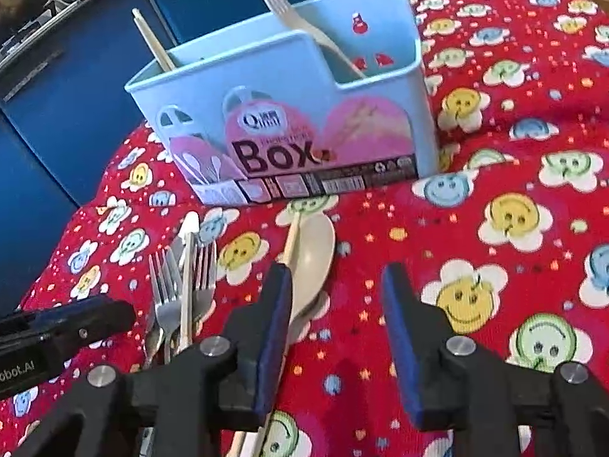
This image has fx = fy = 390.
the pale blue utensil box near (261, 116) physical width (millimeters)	126
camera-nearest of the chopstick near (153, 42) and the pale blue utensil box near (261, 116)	pale blue utensil box
